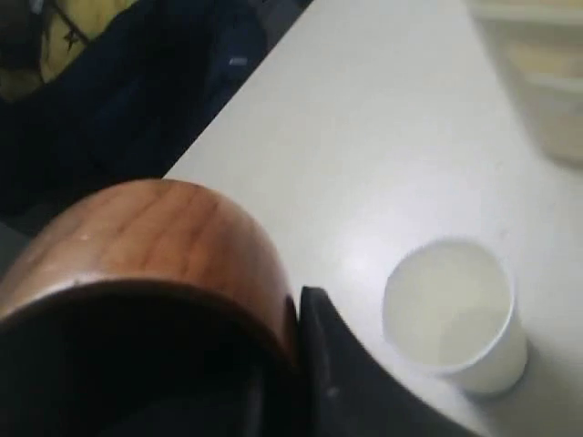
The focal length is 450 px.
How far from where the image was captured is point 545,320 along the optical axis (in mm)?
297

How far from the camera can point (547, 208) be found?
1.100ft

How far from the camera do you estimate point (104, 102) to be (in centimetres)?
90.5

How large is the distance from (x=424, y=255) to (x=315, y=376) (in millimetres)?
218

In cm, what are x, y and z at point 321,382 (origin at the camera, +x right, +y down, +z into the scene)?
(0.5, 3.1, 7.5)

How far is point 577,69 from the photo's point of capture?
245 millimetres

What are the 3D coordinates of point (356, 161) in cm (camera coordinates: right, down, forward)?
(7.2, -4.1, 48.7)

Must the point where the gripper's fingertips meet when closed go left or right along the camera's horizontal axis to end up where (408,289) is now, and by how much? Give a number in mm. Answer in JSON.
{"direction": "right", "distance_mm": 76}

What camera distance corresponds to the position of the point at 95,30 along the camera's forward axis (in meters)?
0.871

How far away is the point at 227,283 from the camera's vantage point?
88 millimetres

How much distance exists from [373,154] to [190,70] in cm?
62.0

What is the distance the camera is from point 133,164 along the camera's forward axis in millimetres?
968

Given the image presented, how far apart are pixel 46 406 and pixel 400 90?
47.1 cm

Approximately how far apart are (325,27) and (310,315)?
66.5cm

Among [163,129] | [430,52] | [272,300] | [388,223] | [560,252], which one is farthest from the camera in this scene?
[163,129]

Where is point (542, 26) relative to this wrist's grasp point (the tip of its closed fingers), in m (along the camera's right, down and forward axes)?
(0.130, -0.121, 0.113)

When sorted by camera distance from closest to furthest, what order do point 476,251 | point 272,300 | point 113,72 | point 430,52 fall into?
1. point 272,300
2. point 476,251
3. point 430,52
4. point 113,72

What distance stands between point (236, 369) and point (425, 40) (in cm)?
52.5

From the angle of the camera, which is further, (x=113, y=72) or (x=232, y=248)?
(x=113, y=72)

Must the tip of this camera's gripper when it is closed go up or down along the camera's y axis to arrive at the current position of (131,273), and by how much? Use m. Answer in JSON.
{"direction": "up", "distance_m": 0.019}

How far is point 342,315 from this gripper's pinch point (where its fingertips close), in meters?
0.282

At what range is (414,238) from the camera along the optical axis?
15.31 inches

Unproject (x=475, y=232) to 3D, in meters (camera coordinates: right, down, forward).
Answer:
(0.148, 0.026, 0.359)

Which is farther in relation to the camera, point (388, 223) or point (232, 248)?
point (388, 223)

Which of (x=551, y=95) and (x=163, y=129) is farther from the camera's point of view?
(x=163, y=129)

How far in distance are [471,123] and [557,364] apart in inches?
8.78

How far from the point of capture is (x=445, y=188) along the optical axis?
1.306 ft
